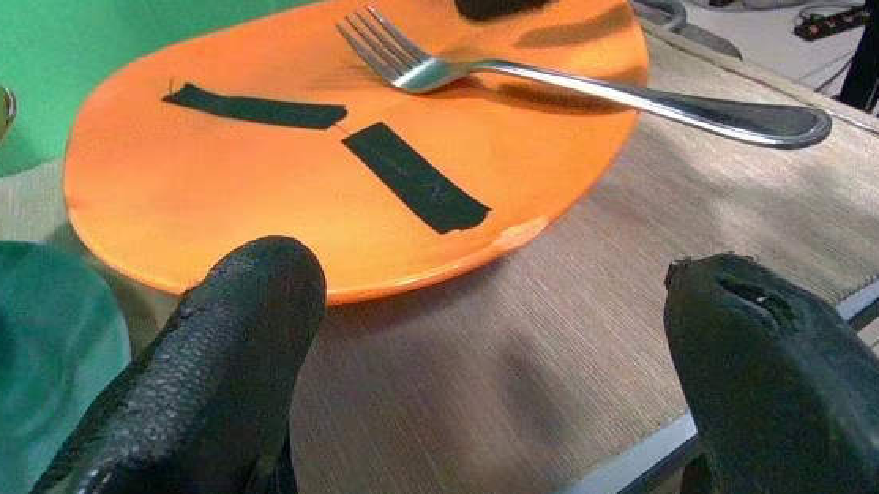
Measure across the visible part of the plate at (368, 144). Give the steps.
Physical span ≈ 18.9 cm
Opposite edges: (72, 222), (646, 73)
Span in the image = sqrt((646 - 72)^2 + (222 - 73)^2) = 593 px
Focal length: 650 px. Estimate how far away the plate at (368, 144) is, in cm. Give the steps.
Depth = focal length * physical span / span in the image = 650 * 18.9 / 593 = 20.7 cm
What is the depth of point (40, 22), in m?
0.331
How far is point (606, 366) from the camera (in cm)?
21.1
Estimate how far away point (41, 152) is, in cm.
36.4
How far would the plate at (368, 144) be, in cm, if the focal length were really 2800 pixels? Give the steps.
Depth = focal length * physical span / span in the image = 2800 * 18.9 / 593 = 89.2 cm
